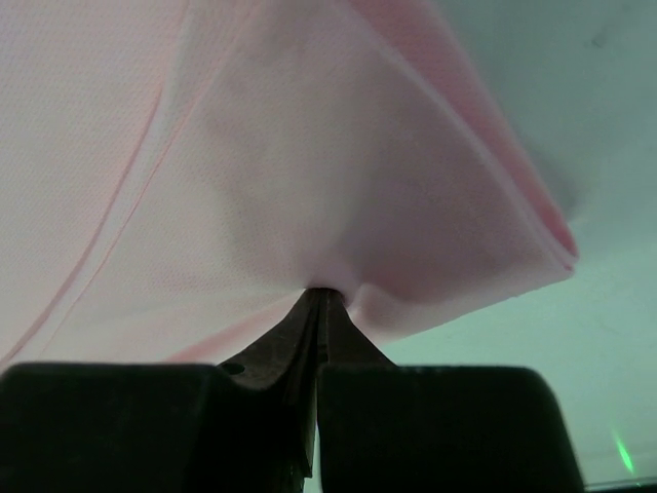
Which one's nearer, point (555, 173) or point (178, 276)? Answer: That's point (555, 173).
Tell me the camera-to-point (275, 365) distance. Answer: Somewhere near 77 mm.
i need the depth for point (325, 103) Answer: Looks like 96 mm.
